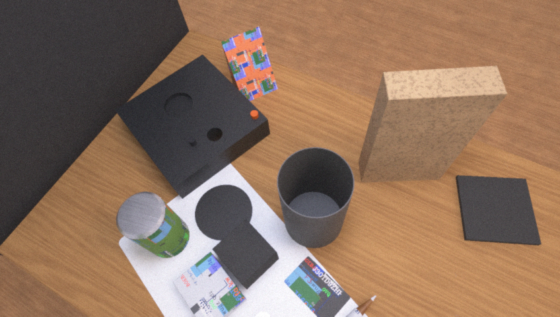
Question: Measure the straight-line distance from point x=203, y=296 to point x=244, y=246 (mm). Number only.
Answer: 91

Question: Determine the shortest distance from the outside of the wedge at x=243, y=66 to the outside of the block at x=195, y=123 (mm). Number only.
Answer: 6

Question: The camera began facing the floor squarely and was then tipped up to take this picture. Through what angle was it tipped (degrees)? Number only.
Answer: 28

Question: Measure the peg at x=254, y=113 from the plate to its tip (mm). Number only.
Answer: 9

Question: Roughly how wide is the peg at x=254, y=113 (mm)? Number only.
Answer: 13

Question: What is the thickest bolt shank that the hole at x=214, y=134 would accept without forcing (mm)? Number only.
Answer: 27

